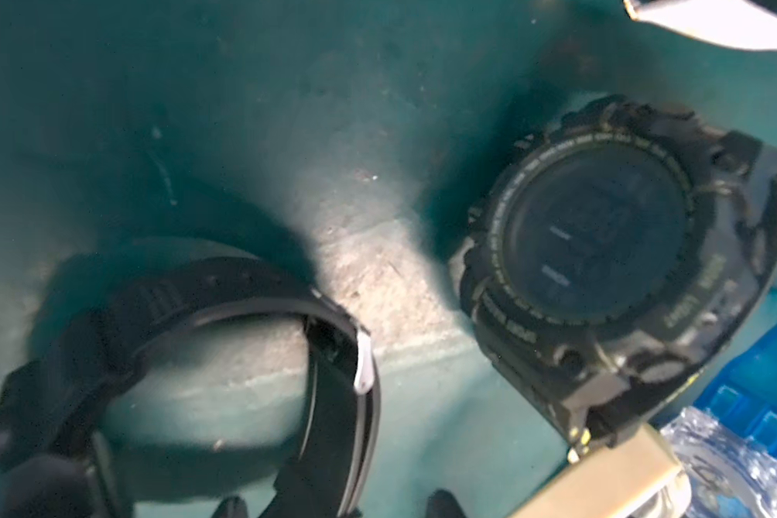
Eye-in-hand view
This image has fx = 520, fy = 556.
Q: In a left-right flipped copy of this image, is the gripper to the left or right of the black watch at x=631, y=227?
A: Right
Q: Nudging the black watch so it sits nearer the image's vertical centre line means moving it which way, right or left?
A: Left
